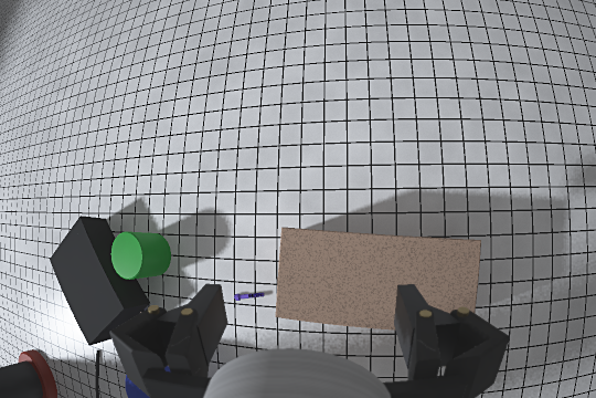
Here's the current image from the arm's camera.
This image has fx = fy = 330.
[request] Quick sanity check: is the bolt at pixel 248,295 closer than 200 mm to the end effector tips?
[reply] yes
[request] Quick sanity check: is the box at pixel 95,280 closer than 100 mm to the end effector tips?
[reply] no
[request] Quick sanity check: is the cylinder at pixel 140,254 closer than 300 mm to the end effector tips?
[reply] yes
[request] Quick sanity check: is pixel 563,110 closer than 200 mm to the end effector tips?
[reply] no
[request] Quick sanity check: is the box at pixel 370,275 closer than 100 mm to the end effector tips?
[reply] yes
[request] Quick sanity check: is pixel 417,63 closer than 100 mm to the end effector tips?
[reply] no
